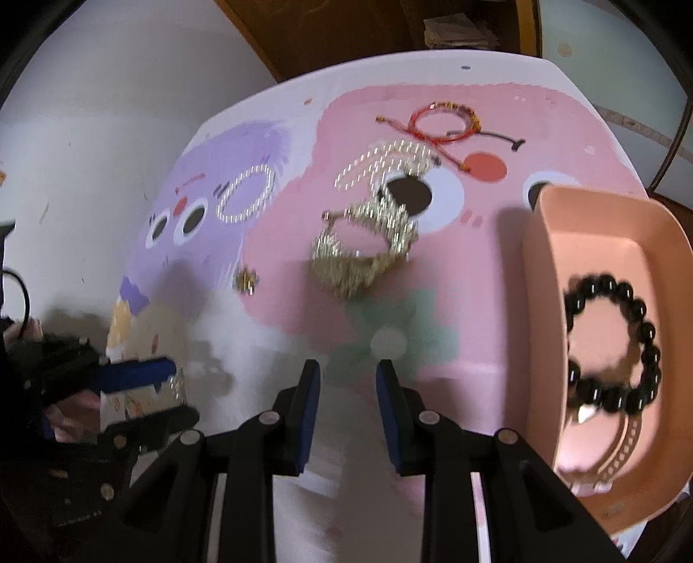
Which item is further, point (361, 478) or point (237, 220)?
point (237, 220)

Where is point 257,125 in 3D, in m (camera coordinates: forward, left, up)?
(0.302, 0.127, 0.244)

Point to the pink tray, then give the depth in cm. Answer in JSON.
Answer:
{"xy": [546, 269], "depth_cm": 9.6}

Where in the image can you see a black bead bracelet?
(646,329)

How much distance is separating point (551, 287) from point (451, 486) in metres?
0.092

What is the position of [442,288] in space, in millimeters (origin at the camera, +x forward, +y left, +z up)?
(149, -56, 6)

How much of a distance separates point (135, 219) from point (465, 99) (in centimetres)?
100.5

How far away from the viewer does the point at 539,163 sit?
0.481 ft

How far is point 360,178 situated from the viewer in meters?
0.197

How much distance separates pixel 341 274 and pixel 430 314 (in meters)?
0.061

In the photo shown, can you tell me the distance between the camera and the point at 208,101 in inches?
33.26

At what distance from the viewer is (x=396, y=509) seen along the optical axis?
0.378 ft

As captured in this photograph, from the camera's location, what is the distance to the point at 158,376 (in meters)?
0.127

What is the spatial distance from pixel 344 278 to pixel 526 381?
12.5cm

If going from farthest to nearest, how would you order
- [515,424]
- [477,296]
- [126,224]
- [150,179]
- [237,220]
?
[150,179] > [126,224] > [237,220] > [477,296] > [515,424]

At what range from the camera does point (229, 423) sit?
17.0cm

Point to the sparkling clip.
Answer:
(176, 383)

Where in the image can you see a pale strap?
(624, 442)

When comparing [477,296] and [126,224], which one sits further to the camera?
[126,224]

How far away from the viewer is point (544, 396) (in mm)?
89

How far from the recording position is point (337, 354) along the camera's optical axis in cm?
15.8
